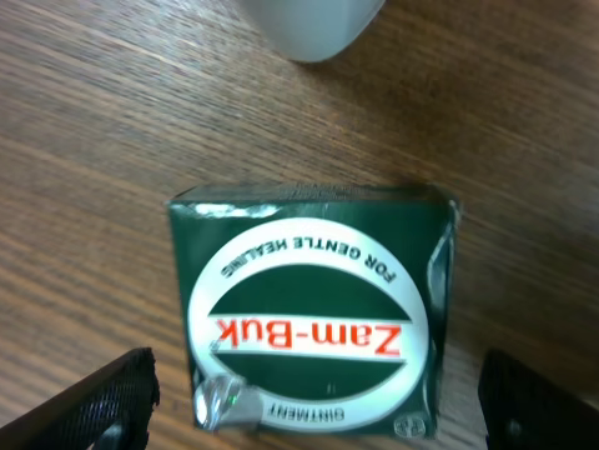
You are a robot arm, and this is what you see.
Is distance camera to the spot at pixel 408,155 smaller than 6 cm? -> no
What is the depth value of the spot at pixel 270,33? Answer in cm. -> 10.5 cm
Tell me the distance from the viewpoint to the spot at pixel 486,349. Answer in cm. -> 11.9 cm
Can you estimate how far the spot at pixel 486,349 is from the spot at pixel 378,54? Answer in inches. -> 3.6 in
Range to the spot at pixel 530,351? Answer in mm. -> 118 mm
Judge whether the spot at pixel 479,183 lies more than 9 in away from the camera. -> no
